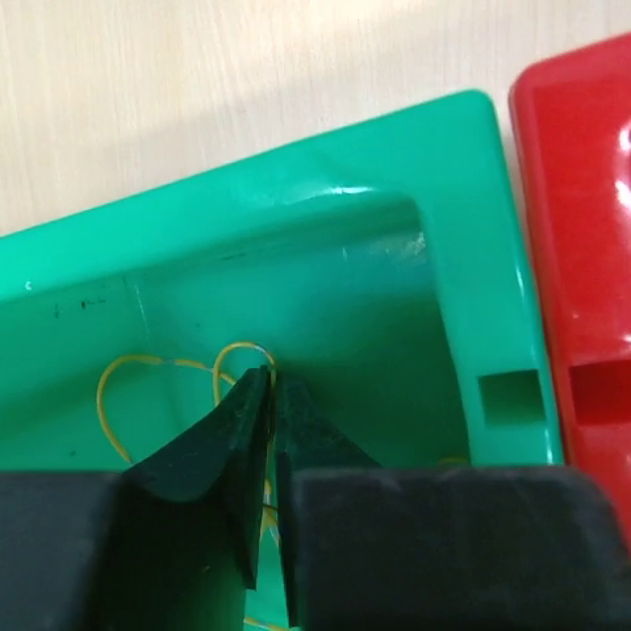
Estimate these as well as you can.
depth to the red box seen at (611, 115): 2.0 inches
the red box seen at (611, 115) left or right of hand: right
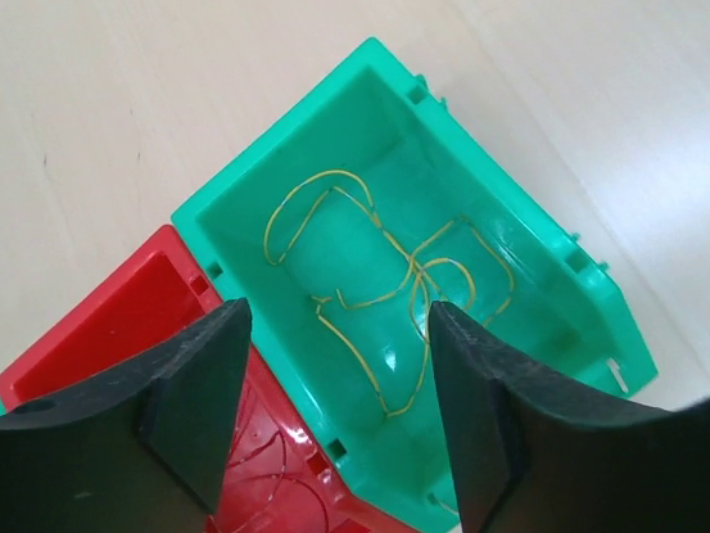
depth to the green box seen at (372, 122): 9.7 inches
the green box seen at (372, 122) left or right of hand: right
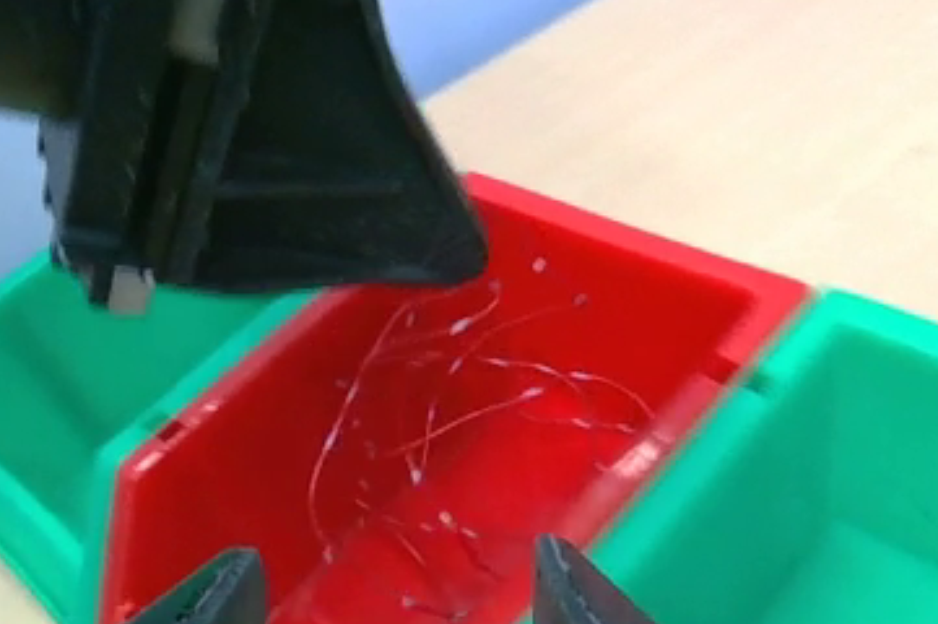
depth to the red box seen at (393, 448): 13.1 inches
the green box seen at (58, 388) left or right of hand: left
